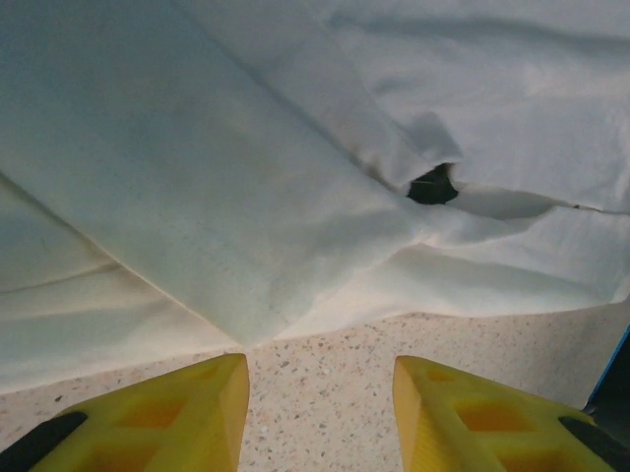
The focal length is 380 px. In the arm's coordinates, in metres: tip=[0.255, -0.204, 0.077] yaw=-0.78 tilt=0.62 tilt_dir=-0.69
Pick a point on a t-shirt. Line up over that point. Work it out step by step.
T-shirt: at (227, 226)
Where the gripper would land: (225, 276)
Error right in the picture ≈ 0.004 m
Error up in the picture ≈ 0.017 m
Picture right, in the arm's axes = (cos(yaw), sin(yaw)) = (cos(-0.78), sin(-0.78)) = (0.711, -0.703)
Picture up, in the arm's axes = (-sin(yaw), cos(yaw)) = (0.703, 0.711)
Move = error right × picture right + error up × picture up = 0.004 × (0.711, -0.703) + 0.017 × (0.703, 0.711) = (0.015, 0.009) m
New position = tip + move = (0.255, -0.204) + (0.015, 0.009) = (0.270, -0.195) m
Distance to move = √(0.015² + 0.009²) = 0.017 m
Lined up before the move (within 0.02 m)? 0.017 < 0.02, so yes
